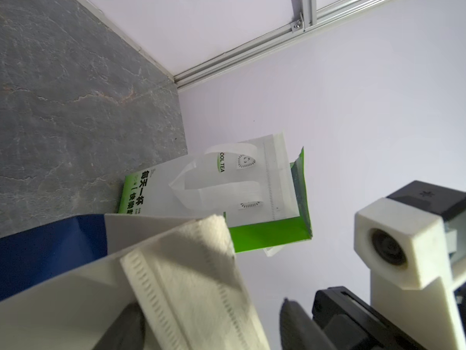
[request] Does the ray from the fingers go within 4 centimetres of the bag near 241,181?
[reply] No
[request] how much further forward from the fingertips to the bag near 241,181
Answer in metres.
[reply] 0.222
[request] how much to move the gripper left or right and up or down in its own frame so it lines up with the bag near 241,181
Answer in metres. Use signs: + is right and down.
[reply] 0.043, 0.072
